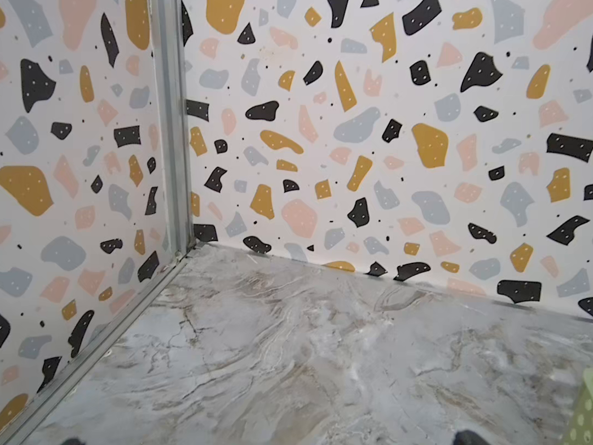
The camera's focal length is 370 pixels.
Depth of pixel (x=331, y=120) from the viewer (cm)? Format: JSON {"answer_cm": 52.4}
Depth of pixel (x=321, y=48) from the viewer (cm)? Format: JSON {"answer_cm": 49.4}
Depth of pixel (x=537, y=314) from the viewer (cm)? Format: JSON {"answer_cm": 50.7}
